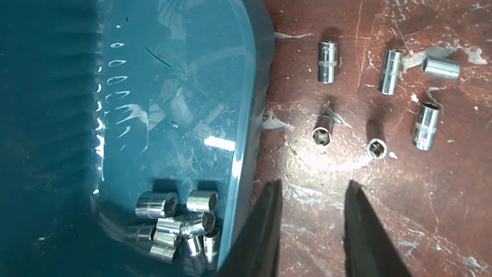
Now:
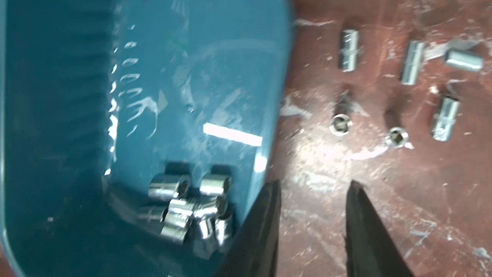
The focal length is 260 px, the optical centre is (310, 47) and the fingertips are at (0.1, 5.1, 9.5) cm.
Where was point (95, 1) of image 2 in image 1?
[77, 23]
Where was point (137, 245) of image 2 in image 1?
[127, 265]
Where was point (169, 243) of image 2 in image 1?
[159, 262]
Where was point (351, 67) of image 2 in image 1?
[330, 79]
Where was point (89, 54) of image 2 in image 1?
[74, 74]
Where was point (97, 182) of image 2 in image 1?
[85, 202]
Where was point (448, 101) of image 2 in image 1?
[429, 110]
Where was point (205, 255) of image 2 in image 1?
[195, 273]
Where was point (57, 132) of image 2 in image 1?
[42, 153]
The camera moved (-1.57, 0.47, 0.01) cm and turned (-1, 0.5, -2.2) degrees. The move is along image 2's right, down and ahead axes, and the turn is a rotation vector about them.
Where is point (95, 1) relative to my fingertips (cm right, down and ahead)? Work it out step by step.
Match in image 1: (77, 23)
Lens distortion: small
Without the rotation = (77, 23) rotated by (1, -0.5, 2.2) degrees = (74, 9)
Shift in x = 74 - 95 = -21 px
Pixels from centre = 74 - 310 = -236 px
Depth = (focal length * move right - pixels from centre * move ahead) / shift = (260 * (-1.57) - (-236) * 0.01) / (-21) = (-408.2 - (-2.36)) / (-21) = -405.84 / (-21) = 19.3 cm
Right of the camera ~ -16.0 cm
Down from the camera ~ -3.1 cm
Offset = (right, down, depth) - fingertips = (-16.0, -3.1, 19.3) - (0.1, 5.1, 9.5) = (-16.1, -8.2, 9.8) cm
Between the fingers? no
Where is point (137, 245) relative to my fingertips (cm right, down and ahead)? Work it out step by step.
Match in image 1: (127, 265)
Lens distortion: small
Without the rotation = (127, 265) rotated by (1, -0.5, 2.2) degrees = (118, 252)
Shift in x = 118 - 137 = -19 px
Pixels from centre = 118 - 310 = -192 px
Depth = (focal length * move right - pixels from centre * move ahead) / shift = (260 * (-1.57) - (-192) * 0.01) / (-19) = (-408.2 - (-1.92)) / (-19) = -406.28 / (-19) = 21.4 cm
Right of the camera ~ -14.3 cm
Down from the camera ~ 15.3 cm
Offset = (right, down, depth) - fingertips = (-14.3, 15.3, 21.4) - (0.1, 5.1, 9.5) = (-14.4, 10.2, 11.9) cm
Between the fingers? no
